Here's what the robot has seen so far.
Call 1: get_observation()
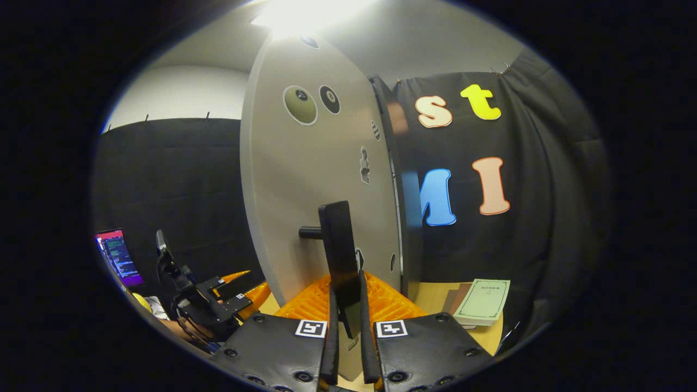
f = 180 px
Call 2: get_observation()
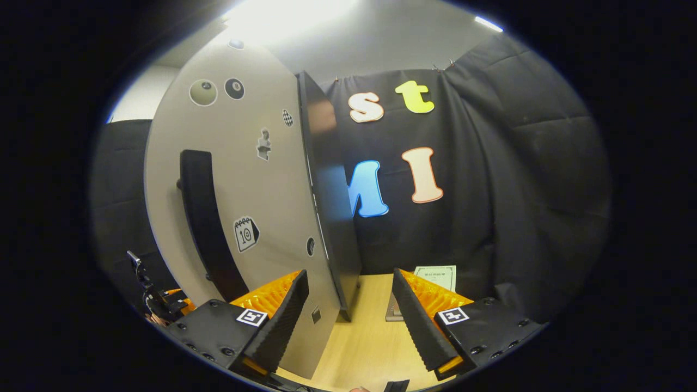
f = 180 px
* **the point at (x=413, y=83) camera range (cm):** 76.3
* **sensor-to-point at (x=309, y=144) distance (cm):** 38.1
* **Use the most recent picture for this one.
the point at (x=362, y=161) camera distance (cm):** 83.3
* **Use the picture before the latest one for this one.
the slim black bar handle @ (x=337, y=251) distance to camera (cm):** 10.5
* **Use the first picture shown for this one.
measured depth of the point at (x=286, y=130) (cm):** 11.9
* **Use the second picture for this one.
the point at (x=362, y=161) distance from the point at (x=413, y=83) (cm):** 65.1
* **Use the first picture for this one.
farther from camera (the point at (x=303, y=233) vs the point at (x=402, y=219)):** point at (x=402, y=219)
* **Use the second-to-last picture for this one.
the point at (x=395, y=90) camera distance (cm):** 85.3
